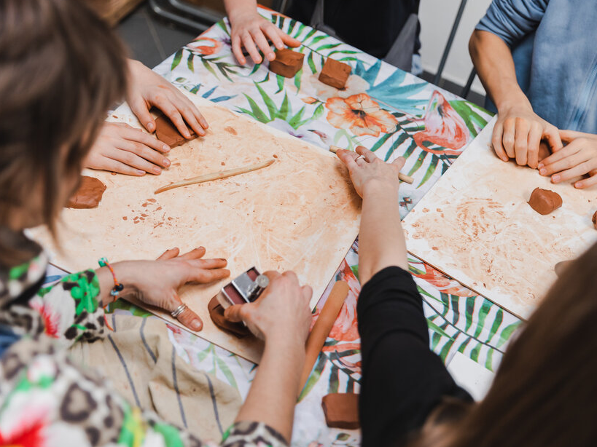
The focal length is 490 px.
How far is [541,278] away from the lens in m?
1.01

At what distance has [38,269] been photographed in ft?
2.04

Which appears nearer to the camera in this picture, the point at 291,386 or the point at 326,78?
the point at 291,386

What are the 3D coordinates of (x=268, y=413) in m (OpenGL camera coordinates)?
(-0.05, -0.29, -0.74)

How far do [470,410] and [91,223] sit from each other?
759 millimetres

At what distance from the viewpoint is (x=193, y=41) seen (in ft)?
4.53

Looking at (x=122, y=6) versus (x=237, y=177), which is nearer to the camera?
(x=237, y=177)

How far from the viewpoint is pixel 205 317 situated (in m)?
0.90

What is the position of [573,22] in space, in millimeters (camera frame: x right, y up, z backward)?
(775, 568, -1361)

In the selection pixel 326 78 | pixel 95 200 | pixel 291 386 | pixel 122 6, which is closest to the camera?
pixel 291 386

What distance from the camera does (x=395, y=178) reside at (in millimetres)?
1100

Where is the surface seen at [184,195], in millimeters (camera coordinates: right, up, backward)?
(-241, 59, -1042)

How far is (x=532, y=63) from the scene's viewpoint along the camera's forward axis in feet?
4.75

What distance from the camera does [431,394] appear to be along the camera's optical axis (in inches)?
26.6

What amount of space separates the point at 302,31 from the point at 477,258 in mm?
841

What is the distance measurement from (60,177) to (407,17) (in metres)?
1.53

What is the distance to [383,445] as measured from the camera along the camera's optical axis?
0.65 meters

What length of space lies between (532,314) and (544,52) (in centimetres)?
114

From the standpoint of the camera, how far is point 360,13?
1.68 metres

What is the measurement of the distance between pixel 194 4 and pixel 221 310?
2.36m

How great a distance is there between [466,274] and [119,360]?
26.9 inches

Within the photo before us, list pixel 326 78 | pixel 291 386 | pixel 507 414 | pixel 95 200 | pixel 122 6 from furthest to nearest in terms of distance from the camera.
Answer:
pixel 122 6 → pixel 326 78 → pixel 95 200 → pixel 291 386 → pixel 507 414

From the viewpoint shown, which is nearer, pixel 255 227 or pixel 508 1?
pixel 255 227
